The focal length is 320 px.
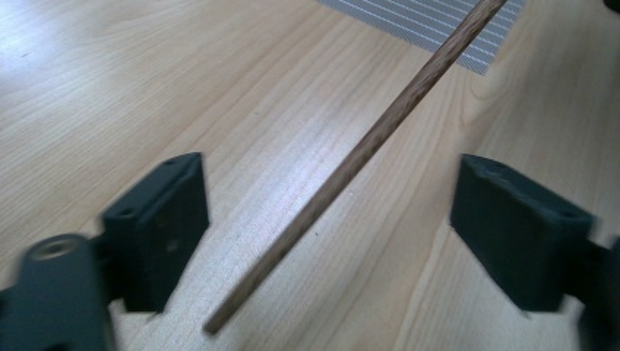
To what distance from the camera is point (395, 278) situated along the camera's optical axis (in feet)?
0.46

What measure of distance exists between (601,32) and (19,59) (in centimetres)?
40.5

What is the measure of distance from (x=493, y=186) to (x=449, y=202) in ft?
0.28

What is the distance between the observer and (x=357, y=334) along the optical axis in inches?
5.03

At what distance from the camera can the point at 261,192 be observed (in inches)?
6.15

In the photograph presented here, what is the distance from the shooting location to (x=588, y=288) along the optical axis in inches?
2.47

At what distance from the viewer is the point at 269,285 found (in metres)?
0.14

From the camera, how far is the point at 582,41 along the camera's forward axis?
235 mm

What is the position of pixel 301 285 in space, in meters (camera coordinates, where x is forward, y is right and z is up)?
(0.136, -0.003, -0.048)

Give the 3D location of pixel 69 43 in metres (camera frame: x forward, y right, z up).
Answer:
(0.202, -0.154, 0.085)

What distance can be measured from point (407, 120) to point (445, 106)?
0.03 m

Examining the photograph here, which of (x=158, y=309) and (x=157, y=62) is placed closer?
(x=158, y=309)

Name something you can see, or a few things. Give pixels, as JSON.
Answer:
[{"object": "stick", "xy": [344, 171]}]

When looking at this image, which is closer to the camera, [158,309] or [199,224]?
[158,309]

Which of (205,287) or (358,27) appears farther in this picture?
(358,27)

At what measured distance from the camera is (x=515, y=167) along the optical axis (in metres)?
0.17

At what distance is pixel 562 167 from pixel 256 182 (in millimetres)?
168

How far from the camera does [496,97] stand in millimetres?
200
